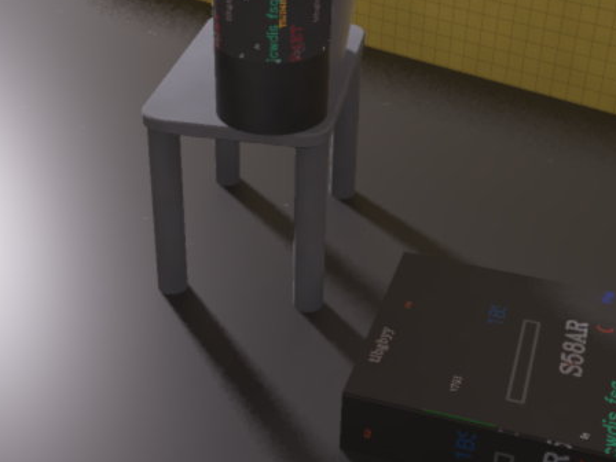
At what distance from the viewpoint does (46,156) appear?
72.6 cm

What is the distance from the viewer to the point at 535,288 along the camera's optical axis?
539 mm

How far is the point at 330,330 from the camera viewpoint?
0.562 m

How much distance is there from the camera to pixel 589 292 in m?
0.537

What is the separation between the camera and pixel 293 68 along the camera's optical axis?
19.16 inches

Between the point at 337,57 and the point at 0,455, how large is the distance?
11.21 inches

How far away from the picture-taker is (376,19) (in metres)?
0.898

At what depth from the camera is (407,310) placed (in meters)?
0.521

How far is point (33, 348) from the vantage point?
0.544 metres

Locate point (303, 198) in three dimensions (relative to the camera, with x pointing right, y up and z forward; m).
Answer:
(-0.003, 0.018, 0.535)

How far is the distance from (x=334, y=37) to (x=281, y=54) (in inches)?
3.74

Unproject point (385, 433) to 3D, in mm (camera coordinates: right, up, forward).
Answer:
(37, -96, 471)

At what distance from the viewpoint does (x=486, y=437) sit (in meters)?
0.452

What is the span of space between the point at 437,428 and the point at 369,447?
0.128 ft

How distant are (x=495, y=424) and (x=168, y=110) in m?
0.233

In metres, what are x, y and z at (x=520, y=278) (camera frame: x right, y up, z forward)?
(0.118, -0.026, 0.547)
